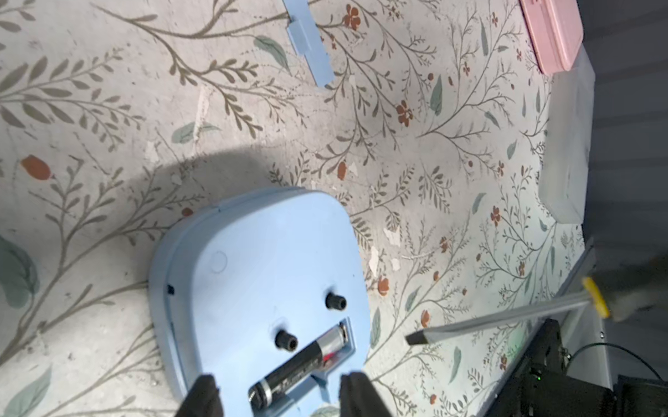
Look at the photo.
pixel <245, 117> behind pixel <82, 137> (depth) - 0.05 m
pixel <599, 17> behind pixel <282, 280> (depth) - 0.38 m
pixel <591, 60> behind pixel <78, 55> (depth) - 0.43 m
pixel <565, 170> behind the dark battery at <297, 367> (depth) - 0.30 m
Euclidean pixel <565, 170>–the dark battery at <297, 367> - 0.42 m
